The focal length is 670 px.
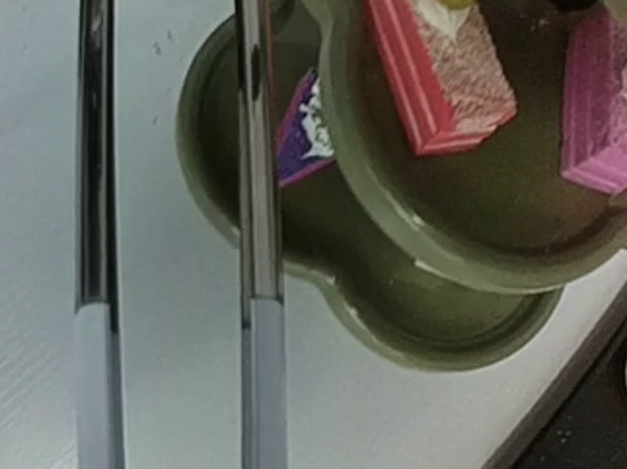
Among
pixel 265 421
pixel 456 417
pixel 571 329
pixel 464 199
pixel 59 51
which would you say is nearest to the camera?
pixel 265 421

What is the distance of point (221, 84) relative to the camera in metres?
0.36

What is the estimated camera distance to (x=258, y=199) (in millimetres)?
85

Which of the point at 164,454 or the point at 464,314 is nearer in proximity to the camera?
the point at 164,454

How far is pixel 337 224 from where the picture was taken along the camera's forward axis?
36.1 cm

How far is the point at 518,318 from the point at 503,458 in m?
0.08

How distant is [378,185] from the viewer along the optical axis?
8.54 inches

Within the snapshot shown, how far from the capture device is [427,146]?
22.1 cm

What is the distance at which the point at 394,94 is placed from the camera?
231 millimetres

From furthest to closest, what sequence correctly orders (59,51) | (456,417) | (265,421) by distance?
(456,417), (59,51), (265,421)

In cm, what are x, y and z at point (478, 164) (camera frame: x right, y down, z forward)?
(6.0, -2.5, 23.8)

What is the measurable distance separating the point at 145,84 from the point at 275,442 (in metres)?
0.31

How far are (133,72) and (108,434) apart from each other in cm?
31.0

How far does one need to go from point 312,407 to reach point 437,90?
0.20 meters

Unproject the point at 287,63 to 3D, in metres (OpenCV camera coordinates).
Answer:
(-0.014, -0.097, 0.371)

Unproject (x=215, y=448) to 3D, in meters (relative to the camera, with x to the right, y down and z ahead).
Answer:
(-0.048, 0.110, 0.330)

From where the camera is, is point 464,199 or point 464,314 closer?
point 464,199

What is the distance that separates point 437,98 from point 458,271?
0.06 meters

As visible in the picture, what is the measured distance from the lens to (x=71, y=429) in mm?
313

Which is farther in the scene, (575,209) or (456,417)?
(456,417)

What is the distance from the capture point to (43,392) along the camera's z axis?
1.023 ft

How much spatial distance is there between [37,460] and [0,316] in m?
0.08

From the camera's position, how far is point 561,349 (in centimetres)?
39.2
